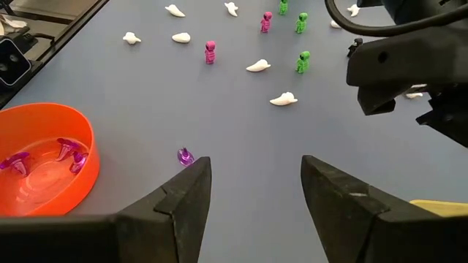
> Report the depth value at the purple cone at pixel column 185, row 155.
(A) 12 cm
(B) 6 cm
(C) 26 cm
(C)
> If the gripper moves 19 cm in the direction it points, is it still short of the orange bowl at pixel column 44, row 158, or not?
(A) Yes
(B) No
(B)
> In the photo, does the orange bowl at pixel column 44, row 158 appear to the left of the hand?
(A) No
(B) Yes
(B)
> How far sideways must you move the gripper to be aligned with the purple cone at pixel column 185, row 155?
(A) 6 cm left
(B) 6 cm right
(A)
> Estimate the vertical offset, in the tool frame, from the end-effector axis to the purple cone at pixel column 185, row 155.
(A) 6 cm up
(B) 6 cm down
(B)
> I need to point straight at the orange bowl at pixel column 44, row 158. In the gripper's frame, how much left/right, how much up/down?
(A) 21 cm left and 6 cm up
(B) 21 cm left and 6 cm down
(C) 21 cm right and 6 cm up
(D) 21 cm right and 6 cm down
(B)
